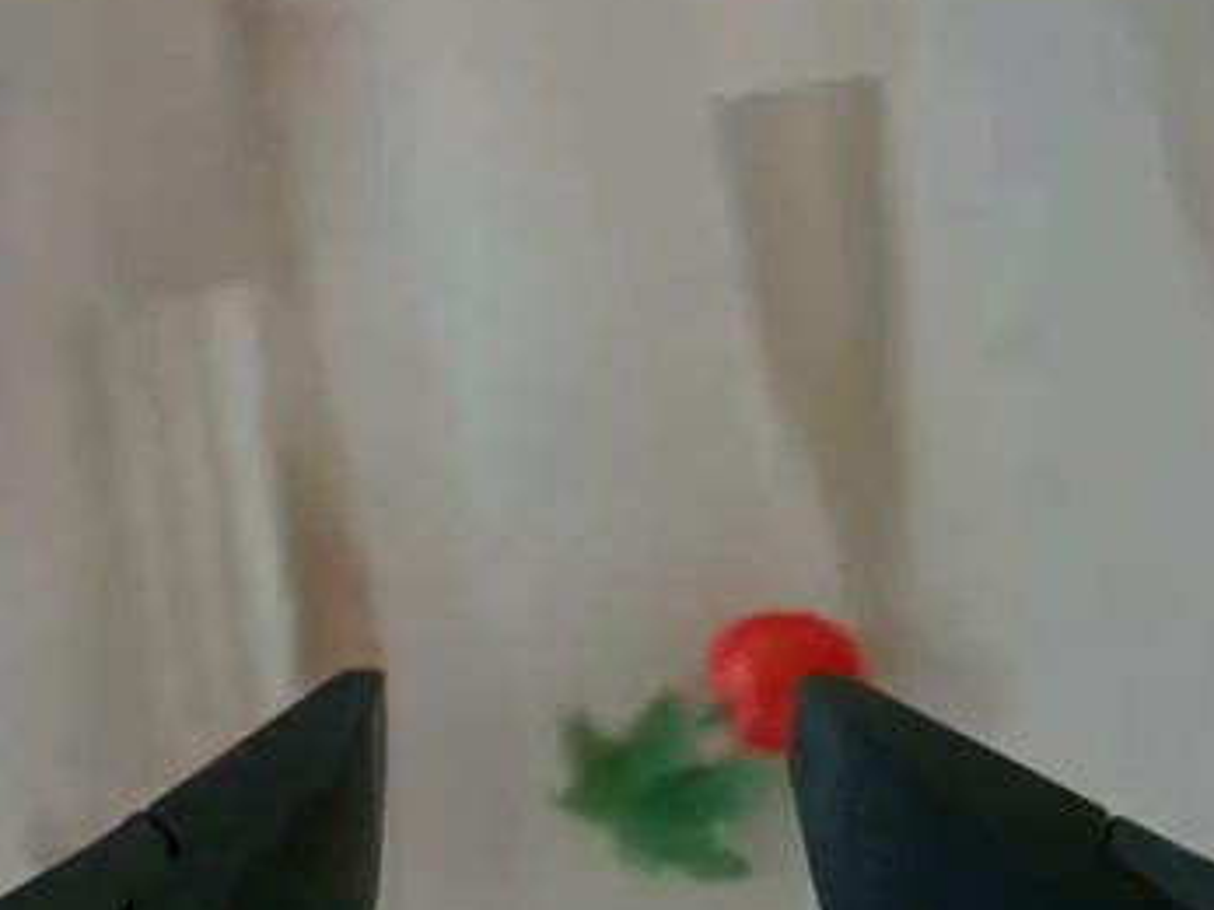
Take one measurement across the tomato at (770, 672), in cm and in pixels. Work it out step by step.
True span ≈ 2.4 cm
Endpoints: (726, 715), (824, 621)
Span in pixels = √((824 − 726)² + (715 − 621)²) = 136 px
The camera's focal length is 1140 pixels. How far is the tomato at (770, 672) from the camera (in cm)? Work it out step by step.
Depth = focal length × true span ÷ span in pixels = 1140 × 2.4 ÷ 136 = 20.1 cm
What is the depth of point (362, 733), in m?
0.090
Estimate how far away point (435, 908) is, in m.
0.205
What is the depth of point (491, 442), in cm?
21.4
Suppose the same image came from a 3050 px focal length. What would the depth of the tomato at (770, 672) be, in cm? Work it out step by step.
Depth = focal length × true span ÷ span in pixels = 3050 × 2.4 ÷ 136 = 53.8 cm
